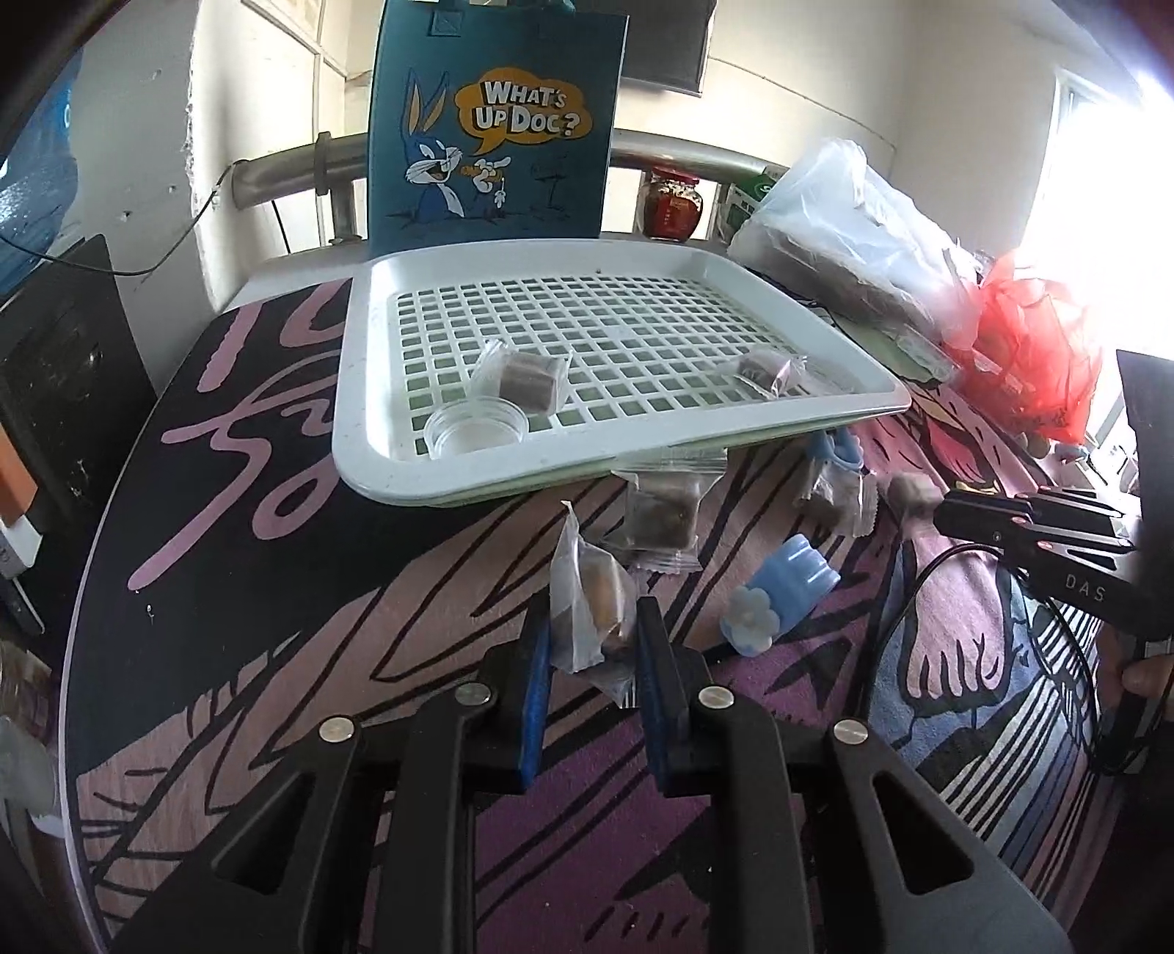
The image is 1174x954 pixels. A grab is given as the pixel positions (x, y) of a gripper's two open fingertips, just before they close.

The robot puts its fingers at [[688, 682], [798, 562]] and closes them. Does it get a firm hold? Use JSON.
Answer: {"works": true}

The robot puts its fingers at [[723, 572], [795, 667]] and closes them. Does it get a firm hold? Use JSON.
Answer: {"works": true}

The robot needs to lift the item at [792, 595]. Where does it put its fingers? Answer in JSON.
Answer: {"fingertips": [[719, 573], [799, 666]]}

